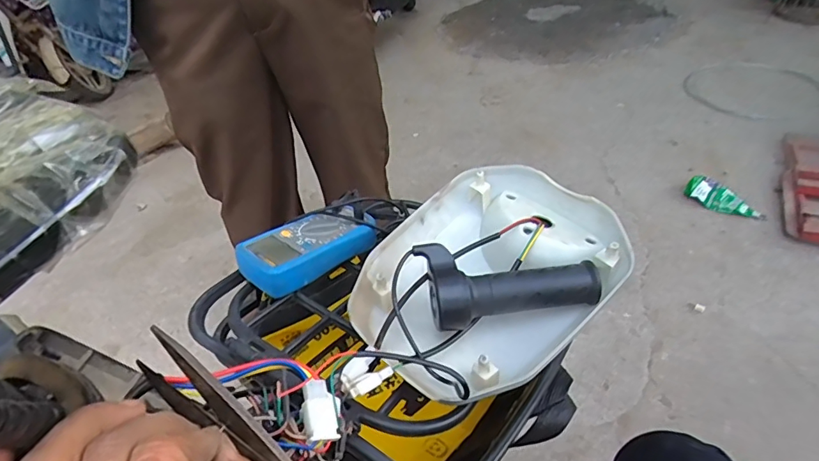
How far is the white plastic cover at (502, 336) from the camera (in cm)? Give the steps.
Endpoints: (597, 198), (410, 385)
Real size: about 23.2 cm
Apparent size = sqrt((597 - 410)^2 + (385 - 198)^2) = 264 px
Focal length: about 490 px
Depth = focal length * real size / apparent size = 490 * 23.2 / 264 = 43.1 cm
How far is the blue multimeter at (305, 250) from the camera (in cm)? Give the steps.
Endpoints: (247, 280), (371, 226)
Real size: about 13.5 cm
Apparent size = sqrt((371 - 247)^2 + (280 - 226)^2) = 135 px
Depth = focal length * real size / apparent size = 490 * 13.5 / 135 = 49.0 cm
